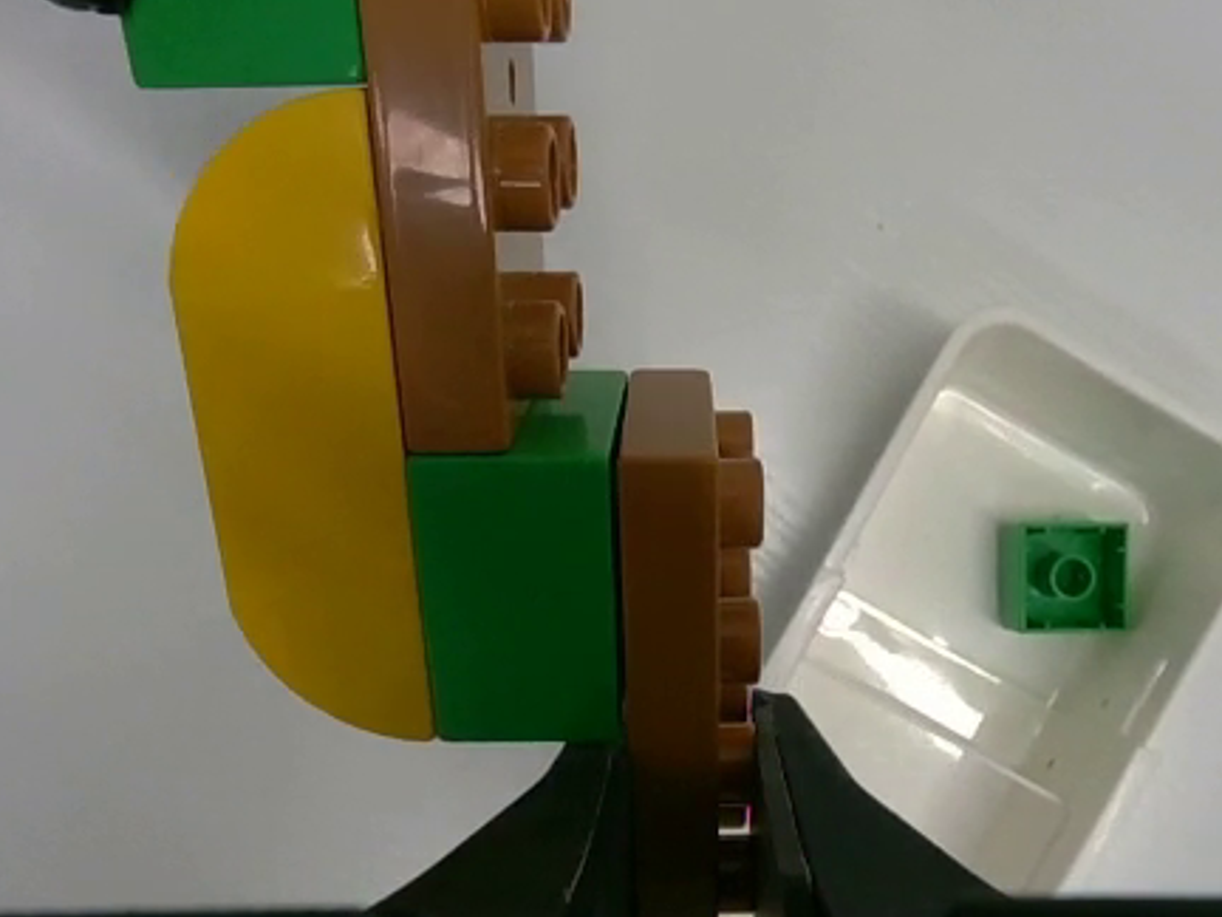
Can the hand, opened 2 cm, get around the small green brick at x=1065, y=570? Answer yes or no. no
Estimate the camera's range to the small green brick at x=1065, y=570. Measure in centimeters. 32.3 cm
